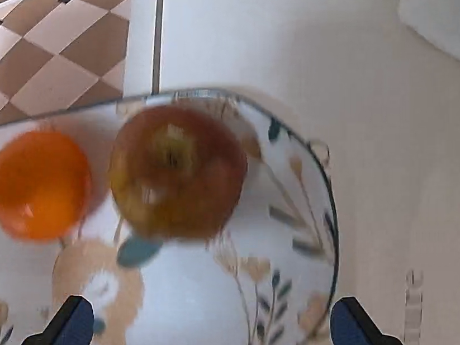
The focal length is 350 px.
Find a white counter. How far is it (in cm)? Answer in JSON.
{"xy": [380, 175], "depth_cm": 18.1}
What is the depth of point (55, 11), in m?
0.23
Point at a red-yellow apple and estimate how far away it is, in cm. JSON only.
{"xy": [178, 172], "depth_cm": 13.3}
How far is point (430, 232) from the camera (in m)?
0.17
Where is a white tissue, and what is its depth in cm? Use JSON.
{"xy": [453, 17], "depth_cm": 16.9}
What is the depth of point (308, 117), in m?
0.19
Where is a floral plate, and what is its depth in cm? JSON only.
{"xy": [202, 331], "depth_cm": 17.8}
